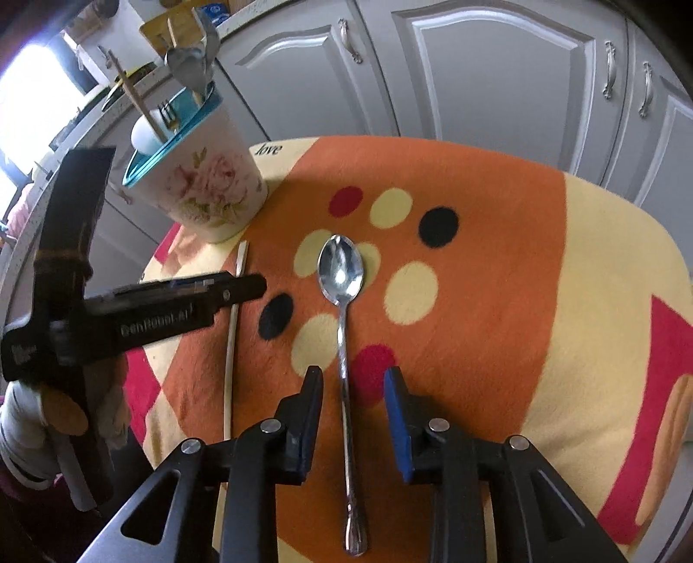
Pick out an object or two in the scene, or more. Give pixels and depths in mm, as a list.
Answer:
- metal spoon [342, 303]: 164 mm
- chopstick [232, 347]: 180 mm
- floral cup [204, 191]: 183 mm
- spotted cloth [498, 260]: 145 mm

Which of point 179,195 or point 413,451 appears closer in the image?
point 413,451

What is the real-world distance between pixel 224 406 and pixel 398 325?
0.426ft

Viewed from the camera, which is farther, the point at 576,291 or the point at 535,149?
the point at 535,149

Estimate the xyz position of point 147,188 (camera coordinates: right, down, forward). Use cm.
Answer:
(-16.3, -9.7, 15.4)

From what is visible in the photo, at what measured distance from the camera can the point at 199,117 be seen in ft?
0.458

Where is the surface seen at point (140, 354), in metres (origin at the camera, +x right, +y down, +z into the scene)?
(-0.227, 0.052, 0.223)

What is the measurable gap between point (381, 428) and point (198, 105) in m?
0.319

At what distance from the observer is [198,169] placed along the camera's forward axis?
0.543 ft

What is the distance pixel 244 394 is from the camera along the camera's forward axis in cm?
16.3

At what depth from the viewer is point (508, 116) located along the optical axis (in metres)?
0.315

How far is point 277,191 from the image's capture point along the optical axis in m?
0.246

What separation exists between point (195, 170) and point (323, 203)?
11.2 cm

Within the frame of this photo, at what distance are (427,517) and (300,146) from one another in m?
0.364

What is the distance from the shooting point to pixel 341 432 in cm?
13.4

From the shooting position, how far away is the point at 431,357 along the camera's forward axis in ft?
0.447

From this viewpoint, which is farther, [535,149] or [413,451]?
[535,149]

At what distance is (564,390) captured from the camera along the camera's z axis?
0.335 feet
